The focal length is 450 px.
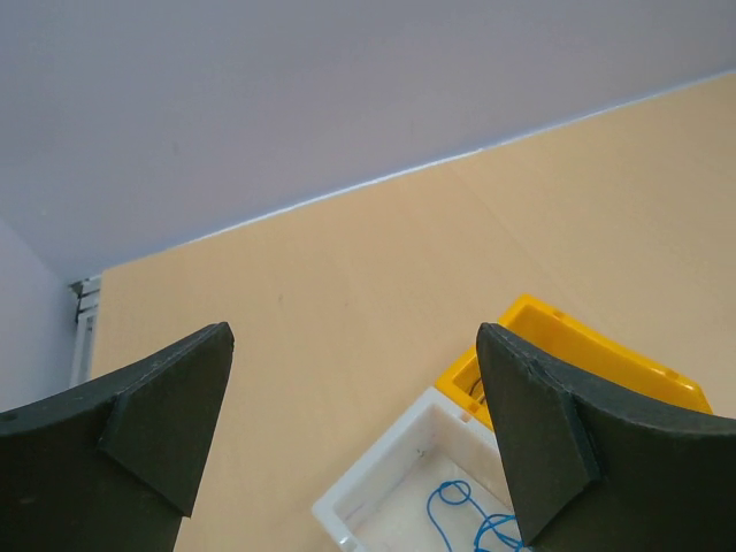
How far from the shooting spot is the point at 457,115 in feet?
2.058

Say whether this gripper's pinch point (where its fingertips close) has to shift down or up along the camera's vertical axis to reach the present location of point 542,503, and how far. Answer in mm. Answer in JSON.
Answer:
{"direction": "down", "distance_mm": 32}

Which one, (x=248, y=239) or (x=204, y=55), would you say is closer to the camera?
(x=204, y=55)

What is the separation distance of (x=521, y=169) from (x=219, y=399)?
58.4cm

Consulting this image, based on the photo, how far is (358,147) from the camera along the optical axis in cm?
61.0

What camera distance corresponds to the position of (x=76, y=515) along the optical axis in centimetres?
7.3

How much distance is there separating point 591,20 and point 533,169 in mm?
210

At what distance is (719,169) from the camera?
57.4cm

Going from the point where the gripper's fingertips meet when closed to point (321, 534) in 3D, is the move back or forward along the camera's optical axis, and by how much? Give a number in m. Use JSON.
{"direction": "forward", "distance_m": 0.194}

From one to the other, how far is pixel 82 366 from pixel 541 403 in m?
0.548

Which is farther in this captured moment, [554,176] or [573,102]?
[573,102]

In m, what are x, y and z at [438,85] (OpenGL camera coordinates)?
(0.089, 0.258, -0.588)

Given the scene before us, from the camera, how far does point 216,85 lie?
0.497m

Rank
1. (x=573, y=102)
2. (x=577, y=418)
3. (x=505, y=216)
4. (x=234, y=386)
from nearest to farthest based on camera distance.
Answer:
(x=577, y=418)
(x=234, y=386)
(x=505, y=216)
(x=573, y=102)

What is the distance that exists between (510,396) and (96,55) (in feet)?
1.687

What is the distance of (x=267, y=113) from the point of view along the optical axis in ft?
1.763

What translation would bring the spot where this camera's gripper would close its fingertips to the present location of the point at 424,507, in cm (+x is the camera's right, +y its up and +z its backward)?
(4.7, -15.8, -19.6)

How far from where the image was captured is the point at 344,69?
533 mm

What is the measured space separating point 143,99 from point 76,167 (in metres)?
0.112

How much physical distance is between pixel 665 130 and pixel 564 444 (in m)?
0.729

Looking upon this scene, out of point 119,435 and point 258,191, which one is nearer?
point 119,435

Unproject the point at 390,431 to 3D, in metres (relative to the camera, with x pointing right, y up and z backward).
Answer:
(0.013, -0.104, -0.314)

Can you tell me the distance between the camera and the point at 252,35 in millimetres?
475

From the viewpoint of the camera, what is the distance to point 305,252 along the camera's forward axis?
566mm

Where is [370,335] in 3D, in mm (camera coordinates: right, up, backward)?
(0, -54, -466)

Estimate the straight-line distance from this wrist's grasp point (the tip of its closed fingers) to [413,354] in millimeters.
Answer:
303

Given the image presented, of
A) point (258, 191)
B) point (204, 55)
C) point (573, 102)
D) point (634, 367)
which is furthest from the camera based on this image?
point (573, 102)
